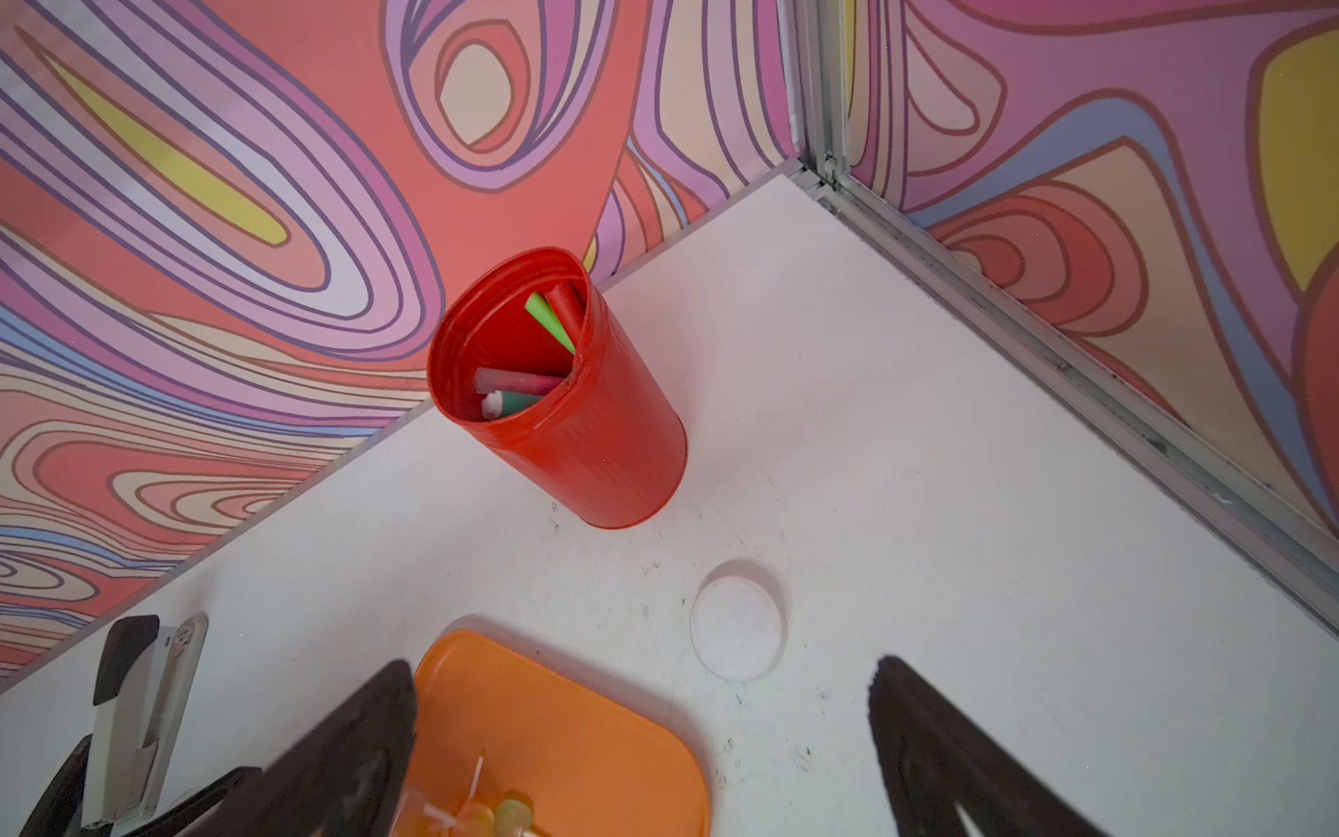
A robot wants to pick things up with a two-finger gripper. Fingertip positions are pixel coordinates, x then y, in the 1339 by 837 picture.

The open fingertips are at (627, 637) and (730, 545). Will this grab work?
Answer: No

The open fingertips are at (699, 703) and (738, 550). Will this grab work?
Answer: Yes

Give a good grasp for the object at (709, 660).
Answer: [[704, 691], [771, 572]]

